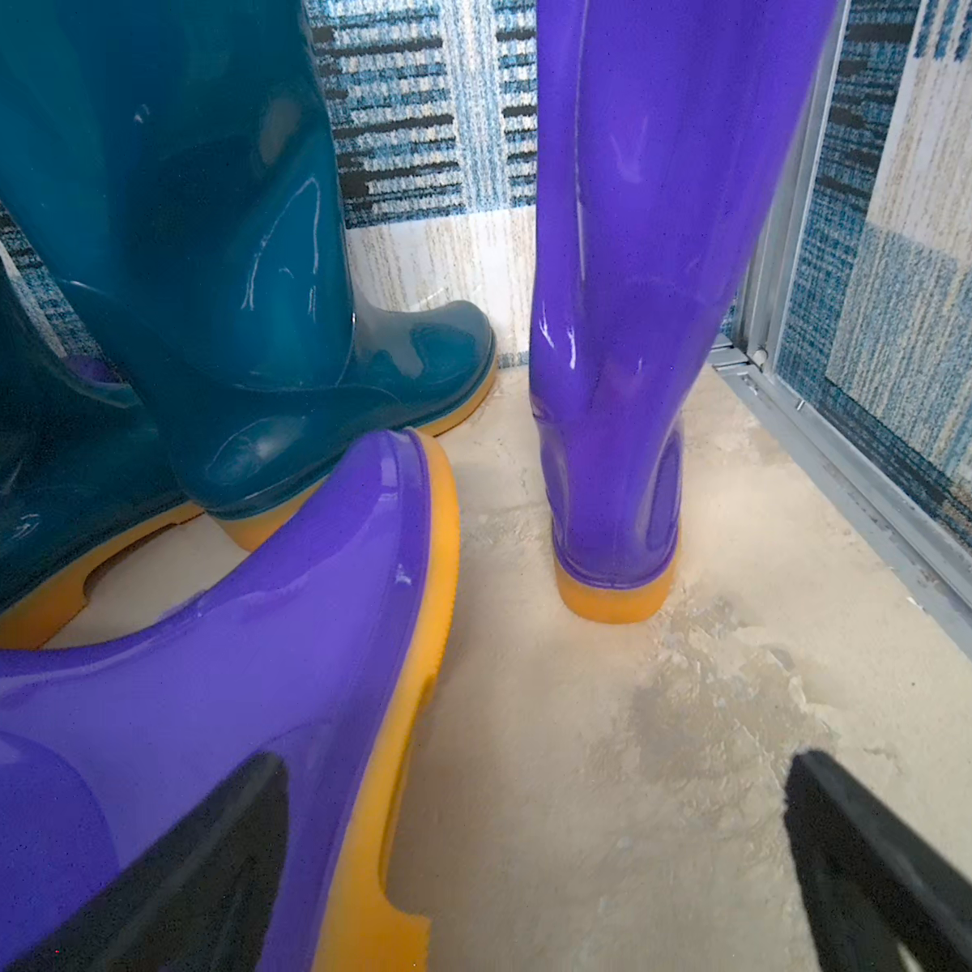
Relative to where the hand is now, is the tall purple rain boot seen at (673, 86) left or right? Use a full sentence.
For alignment with the tall purple rain boot seen at (673, 86), the direction of travel is right.
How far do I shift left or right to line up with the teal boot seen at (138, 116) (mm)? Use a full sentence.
Measured left/right from the fingertips, the teal boot seen at (138, 116) sits 147 mm left.
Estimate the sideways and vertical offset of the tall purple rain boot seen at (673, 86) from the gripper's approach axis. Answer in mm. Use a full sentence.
Aligning the claw with the tall purple rain boot seen at (673, 86) in the gripper's own frame takes 32 mm right and 109 mm up.
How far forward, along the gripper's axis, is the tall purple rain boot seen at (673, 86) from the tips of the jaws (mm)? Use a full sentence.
Along the gripper's pointing direction, the tall purple rain boot seen at (673, 86) lies ahead of the fingertips by 99 mm.
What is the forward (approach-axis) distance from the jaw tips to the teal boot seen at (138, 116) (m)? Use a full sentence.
Measured along the approach axis, the fingertips are short of the teal boot seen at (138, 116) by 0.169 m.
